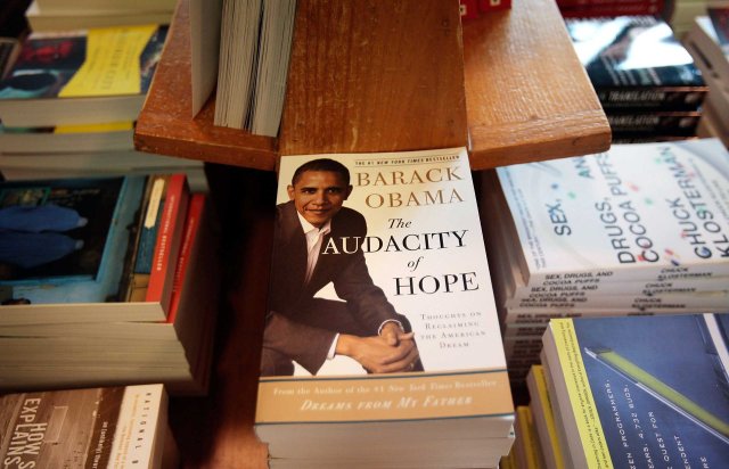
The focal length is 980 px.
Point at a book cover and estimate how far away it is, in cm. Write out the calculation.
Location: (381, 301)
Opposite edges: (374, 155), (385, 444)
Apparent size = sqrt((385 - 374)**2 + (444 - 155)**2) = 289 px
Real size ~ 19.0 cm
Depth = focal length * real size / apparent size = 980 * 19.0 / 289 = 64.4 cm
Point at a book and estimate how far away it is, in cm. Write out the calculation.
Location: (637, 64)
Opposite edges: (565, 23), (703, 98)
Apparent size = sqrt((703 - 565)**2 + (98 - 23)**2) = 157 px
Real size ~ 14.6 cm
Depth = focal length * real size / apparent size = 980 * 14.6 / 157 = 91.1 cm
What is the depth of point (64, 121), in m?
0.888
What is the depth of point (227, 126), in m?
0.717
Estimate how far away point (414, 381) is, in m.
0.610
